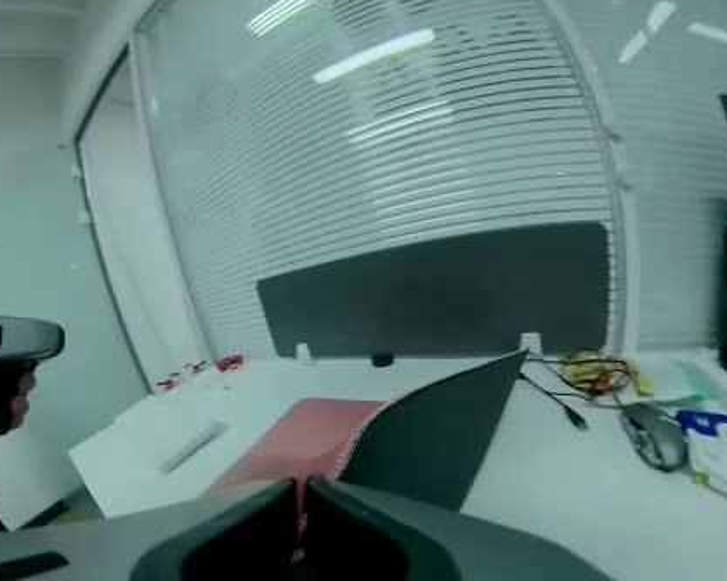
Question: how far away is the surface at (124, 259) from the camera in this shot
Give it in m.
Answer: 1.348 m.

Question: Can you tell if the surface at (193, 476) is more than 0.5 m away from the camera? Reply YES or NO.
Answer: NO.

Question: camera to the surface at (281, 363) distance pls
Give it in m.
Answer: 0.699 m.

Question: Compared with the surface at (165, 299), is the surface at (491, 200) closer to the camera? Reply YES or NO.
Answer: YES.

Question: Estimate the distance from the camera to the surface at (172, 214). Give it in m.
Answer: 0.803 m.

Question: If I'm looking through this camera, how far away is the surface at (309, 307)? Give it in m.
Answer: 0.641 m.

